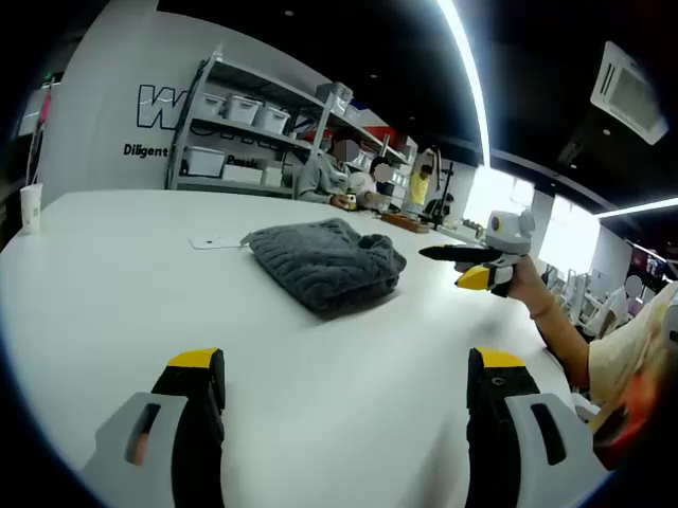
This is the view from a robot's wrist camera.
camera to pixel (176,261) longer than camera to the small flat white card near (217,241)?
A: Yes
B: No
=> B
Give me the direct distance from the seated person near (328,175) to the small flat white card near (217,241).
A: 26.3 cm
B: 46.0 cm
C: 80.5 cm
D: 140.9 cm
=> D
If I drew a straight line from the thick grey ribbed towel near (326,264) to pixel (299,381), how long would it be?
A: 28.9 cm
B: 15.5 cm
C: 53.9 cm
D: 8.3 cm
=> B
